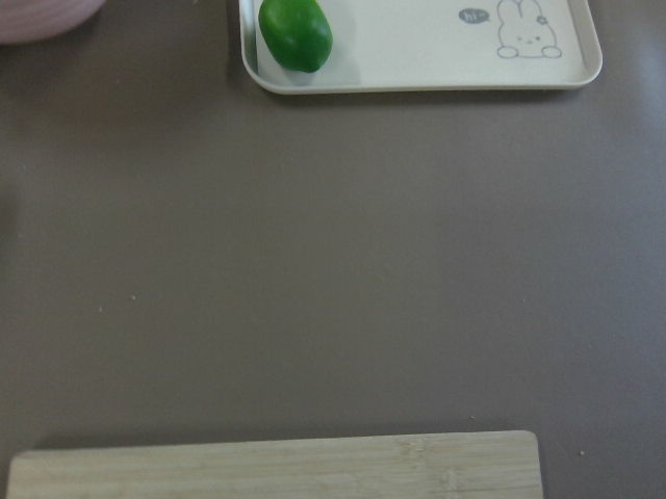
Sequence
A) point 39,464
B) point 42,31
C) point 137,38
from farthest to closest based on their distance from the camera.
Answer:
1. point 137,38
2. point 42,31
3. point 39,464

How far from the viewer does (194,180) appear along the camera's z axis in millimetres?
359

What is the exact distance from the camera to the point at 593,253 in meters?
0.382

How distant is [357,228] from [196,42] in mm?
201

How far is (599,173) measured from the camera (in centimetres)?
40.1

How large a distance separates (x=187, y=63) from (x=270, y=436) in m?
0.289

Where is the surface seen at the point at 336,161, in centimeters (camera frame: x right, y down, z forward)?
(0.2, -7.1, 37.7)

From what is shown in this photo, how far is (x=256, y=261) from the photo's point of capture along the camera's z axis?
349 mm

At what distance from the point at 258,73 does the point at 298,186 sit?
101 mm

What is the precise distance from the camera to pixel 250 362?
331 millimetres

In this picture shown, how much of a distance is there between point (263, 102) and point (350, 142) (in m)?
0.075

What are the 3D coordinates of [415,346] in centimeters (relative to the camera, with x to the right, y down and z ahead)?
(5.9, 6.8, 34.6)

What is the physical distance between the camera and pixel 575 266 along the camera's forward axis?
1.238 feet

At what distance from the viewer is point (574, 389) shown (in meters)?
0.352

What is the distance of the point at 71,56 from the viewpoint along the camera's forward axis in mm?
374

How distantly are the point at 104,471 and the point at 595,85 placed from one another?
481 millimetres

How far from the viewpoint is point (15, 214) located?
0.338 metres

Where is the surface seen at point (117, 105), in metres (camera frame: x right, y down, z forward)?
(-0.165, -0.112, 0.368)

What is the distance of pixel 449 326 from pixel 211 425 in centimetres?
17.8

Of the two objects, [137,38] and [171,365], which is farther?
[137,38]

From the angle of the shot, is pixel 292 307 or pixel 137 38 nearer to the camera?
pixel 292 307

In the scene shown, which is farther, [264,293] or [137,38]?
[137,38]

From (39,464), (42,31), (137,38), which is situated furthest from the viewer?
(137,38)
